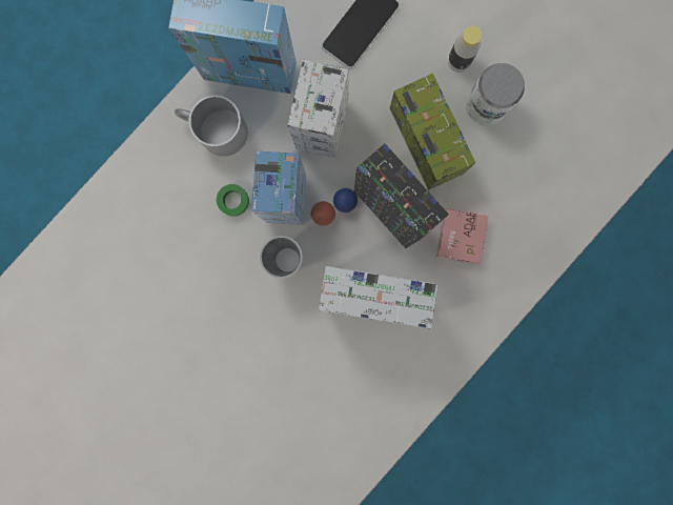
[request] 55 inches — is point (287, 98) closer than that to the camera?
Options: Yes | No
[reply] Yes
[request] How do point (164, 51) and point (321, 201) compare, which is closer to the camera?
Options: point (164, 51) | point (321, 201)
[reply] point (321, 201)
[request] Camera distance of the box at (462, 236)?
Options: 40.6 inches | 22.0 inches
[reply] 40.6 inches
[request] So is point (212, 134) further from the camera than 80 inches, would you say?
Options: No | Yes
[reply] No
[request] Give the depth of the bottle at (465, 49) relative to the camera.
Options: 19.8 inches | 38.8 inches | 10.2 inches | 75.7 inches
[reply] 38.8 inches
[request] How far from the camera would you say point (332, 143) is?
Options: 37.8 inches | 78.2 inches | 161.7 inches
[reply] 37.8 inches
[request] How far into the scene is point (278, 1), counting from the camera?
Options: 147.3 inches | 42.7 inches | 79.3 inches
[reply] 42.7 inches
